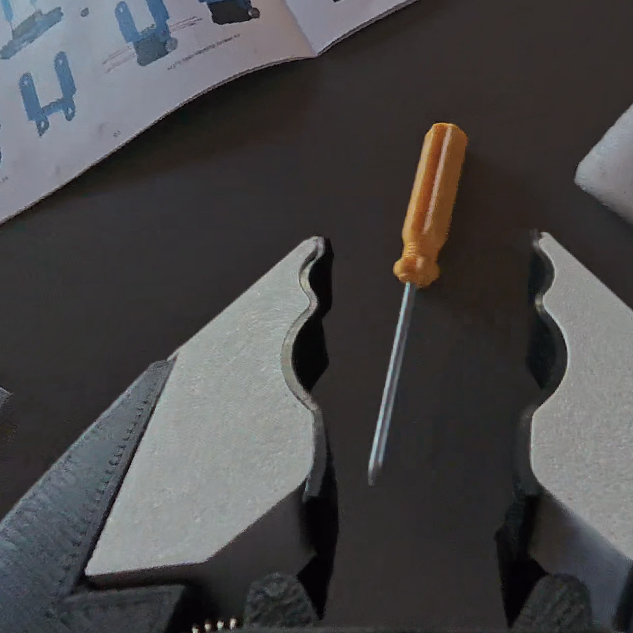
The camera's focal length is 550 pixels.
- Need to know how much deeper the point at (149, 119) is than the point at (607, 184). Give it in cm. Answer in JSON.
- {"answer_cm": 10}
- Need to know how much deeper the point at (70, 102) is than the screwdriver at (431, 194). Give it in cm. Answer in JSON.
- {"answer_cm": 10}
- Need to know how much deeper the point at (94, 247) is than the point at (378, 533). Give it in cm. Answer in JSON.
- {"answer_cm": 9}
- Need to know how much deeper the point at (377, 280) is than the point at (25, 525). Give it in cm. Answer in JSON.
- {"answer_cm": 14}
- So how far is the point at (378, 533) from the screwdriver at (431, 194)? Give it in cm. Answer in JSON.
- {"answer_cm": 13}
